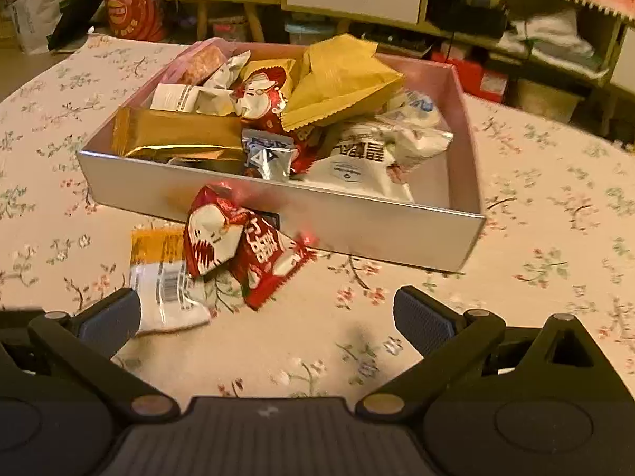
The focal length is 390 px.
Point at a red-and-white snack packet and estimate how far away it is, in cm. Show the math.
Pixel: (215, 219)
Opposite edges: (195, 277), (225, 197)
Size in pixels = sqrt((225 - 195)**2 + (277 - 197)**2) = 85 px
Actual size ~ 4.5 cm
Distance = focal length * actual size / size in pixels = 390 * 4.5 / 85 = 20.6 cm
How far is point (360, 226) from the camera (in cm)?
20.7
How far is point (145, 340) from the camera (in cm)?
19.1
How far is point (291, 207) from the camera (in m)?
0.212
